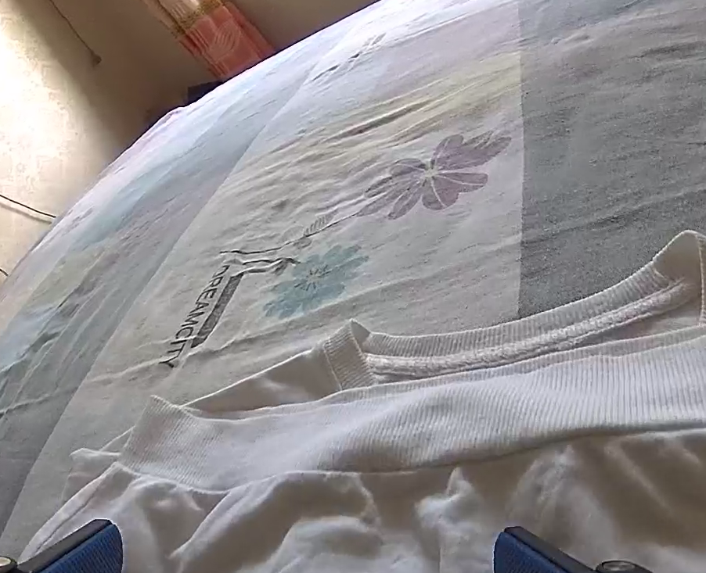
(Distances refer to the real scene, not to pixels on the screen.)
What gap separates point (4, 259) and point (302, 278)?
6.111 feet

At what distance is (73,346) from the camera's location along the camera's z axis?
51.3 cm

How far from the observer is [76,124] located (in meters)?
2.24

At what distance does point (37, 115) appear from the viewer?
2073mm

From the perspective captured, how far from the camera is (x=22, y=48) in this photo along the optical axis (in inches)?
81.32

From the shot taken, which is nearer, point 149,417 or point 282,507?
point 282,507

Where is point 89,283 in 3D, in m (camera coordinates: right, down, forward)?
(-0.311, -0.012, 0.650)

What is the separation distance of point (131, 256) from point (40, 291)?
29.2 centimetres

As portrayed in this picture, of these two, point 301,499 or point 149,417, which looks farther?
point 149,417

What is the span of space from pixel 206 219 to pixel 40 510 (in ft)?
1.07

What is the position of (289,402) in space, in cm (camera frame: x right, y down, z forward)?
(-2.9, 5.3, 26.5)

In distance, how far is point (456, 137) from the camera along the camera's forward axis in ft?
1.36

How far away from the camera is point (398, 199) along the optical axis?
385 millimetres

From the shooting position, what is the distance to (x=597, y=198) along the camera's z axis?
0.27m

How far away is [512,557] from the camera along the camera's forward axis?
117 mm

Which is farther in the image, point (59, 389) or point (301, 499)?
point (59, 389)

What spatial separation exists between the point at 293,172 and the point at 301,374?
30.2 cm

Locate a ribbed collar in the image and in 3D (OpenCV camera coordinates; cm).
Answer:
(564,319), at (8.2, 1.0, 21.6)
